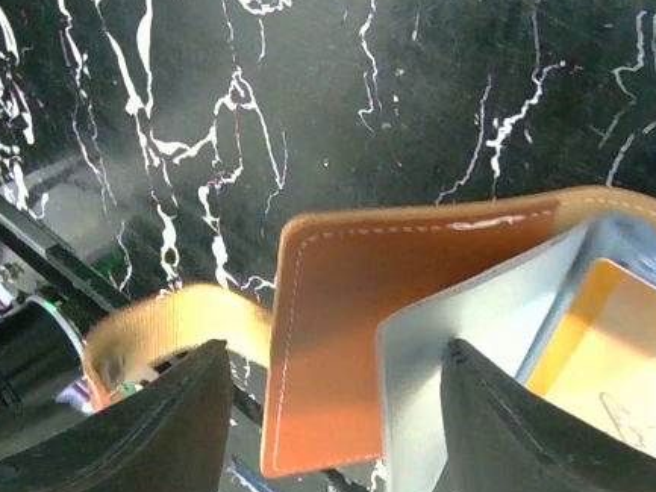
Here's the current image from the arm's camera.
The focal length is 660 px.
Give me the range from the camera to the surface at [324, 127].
195 millimeters

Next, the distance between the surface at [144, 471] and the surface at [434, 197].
118 millimeters

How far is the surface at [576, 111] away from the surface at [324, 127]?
77 millimeters

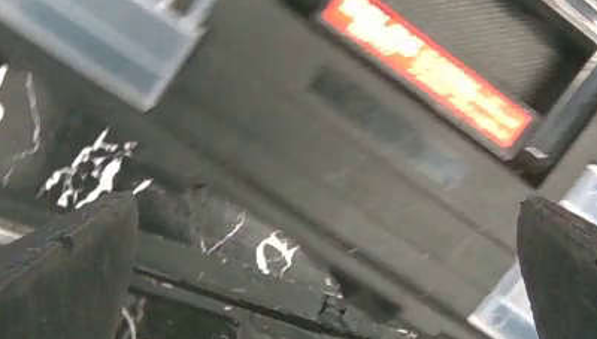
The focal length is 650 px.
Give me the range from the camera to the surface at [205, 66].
231 millimeters

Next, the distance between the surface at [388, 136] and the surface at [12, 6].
140 millimeters

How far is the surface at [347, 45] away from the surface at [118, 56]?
81 millimeters

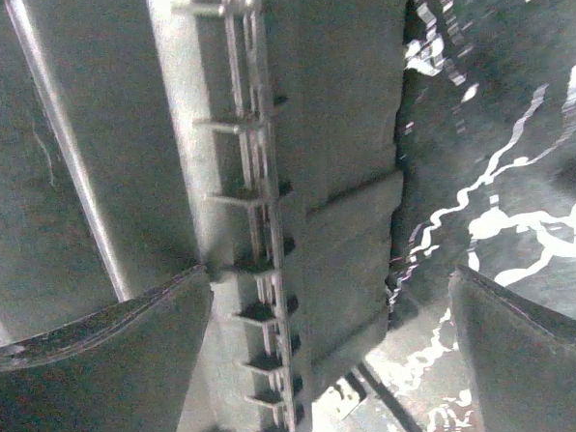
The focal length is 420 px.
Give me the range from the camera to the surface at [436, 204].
218 millimeters

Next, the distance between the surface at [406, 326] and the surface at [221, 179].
192 millimeters

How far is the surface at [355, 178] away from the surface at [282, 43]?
81 millimeters

